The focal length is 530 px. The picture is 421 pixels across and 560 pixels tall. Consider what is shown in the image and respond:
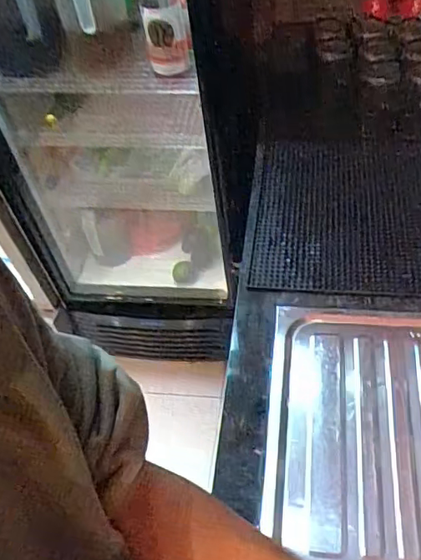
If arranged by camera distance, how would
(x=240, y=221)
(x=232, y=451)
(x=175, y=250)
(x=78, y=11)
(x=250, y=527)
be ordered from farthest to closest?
(x=175, y=250), (x=240, y=221), (x=78, y=11), (x=232, y=451), (x=250, y=527)

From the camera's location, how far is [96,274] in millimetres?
1580

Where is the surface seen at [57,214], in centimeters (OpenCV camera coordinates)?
(-39.3, -16.9, 140.5)

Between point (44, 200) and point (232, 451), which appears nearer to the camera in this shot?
point (232, 451)

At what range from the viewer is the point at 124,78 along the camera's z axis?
1.063m

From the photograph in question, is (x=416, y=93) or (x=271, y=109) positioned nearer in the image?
(x=416, y=93)

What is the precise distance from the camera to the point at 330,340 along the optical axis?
71.0cm

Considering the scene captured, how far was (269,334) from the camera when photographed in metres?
0.745

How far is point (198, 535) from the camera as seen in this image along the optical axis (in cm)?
41.9

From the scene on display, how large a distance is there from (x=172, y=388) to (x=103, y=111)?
0.903 m

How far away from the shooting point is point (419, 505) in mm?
577

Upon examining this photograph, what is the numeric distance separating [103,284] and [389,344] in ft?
3.405

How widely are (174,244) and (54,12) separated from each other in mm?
708

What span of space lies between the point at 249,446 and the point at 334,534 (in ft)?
0.471

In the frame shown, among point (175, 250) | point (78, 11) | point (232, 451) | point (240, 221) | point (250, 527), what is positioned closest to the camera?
point (250, 527)

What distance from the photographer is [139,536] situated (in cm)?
41.2

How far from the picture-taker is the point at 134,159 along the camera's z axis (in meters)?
1.292

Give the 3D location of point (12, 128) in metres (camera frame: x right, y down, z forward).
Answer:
(-0.416, -0.319, 1.168)

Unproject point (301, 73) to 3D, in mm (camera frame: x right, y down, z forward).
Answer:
(189, -428, 1110)

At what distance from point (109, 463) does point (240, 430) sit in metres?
0.343

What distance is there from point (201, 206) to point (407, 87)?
0.522 metres

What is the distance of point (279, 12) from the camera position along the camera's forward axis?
4.456 ft

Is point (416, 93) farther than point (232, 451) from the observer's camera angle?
Yes
